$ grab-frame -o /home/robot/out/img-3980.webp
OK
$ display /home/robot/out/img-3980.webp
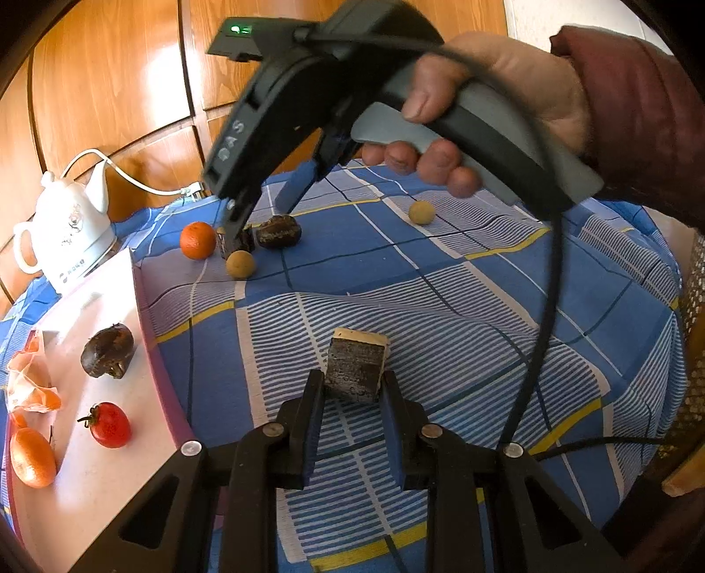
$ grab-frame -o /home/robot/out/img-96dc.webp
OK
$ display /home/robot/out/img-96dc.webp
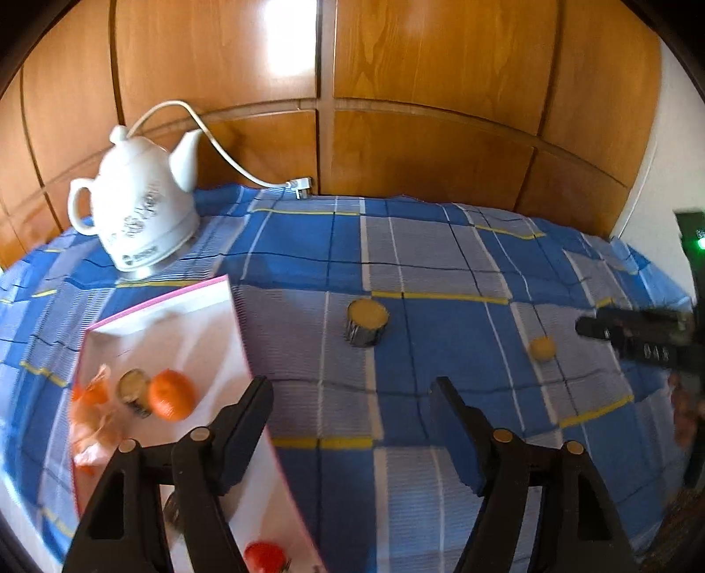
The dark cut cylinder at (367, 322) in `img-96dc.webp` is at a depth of 219 mm.
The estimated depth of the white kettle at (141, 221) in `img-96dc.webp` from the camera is 235 mm.
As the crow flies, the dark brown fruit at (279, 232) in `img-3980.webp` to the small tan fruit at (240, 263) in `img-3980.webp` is 51 mm.
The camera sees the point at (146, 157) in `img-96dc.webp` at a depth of 215 mm.
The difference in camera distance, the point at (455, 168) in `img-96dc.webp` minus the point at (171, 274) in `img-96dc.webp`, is 118 mm.
